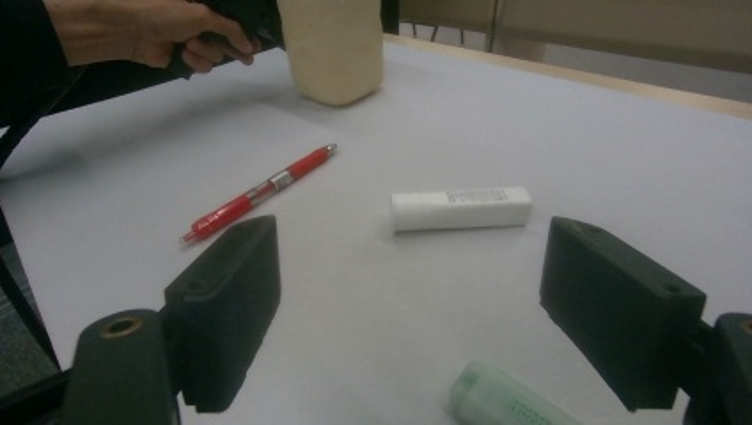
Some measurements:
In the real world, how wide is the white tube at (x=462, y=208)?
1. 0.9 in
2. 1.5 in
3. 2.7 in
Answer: 1. 0.9 in
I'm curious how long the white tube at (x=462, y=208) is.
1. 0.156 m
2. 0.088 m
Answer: 2. 0.088 m
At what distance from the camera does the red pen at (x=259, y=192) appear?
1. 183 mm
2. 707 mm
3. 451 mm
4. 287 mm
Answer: 4. 287 mm
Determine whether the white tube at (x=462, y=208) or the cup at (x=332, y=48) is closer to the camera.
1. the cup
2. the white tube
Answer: 2. the white tube
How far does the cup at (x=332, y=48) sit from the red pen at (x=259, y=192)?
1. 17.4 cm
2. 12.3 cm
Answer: 1. 17.4 cm
